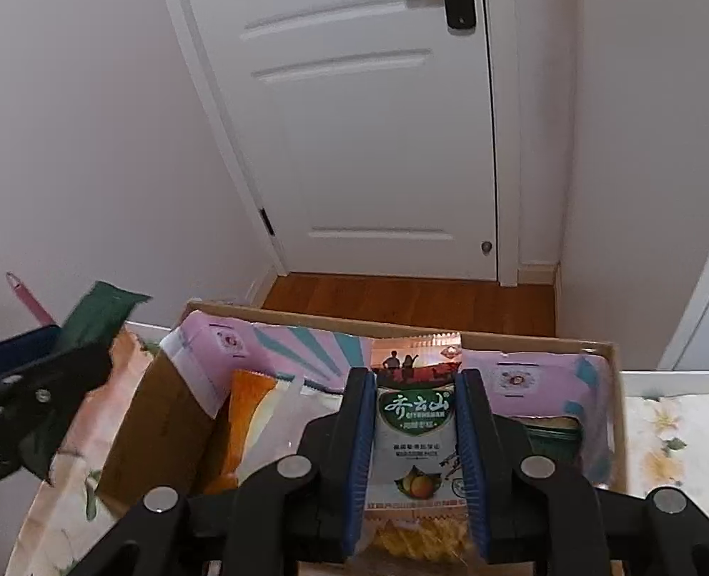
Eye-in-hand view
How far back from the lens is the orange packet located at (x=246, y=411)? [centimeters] 31.5 cm
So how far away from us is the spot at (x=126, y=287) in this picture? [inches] 39.1 in
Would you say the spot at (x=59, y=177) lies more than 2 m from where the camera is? no
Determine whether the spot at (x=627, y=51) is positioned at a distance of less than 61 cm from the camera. yes
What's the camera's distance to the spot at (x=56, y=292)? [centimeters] 79.7 cm
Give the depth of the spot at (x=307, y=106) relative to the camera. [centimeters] 110.1 cm
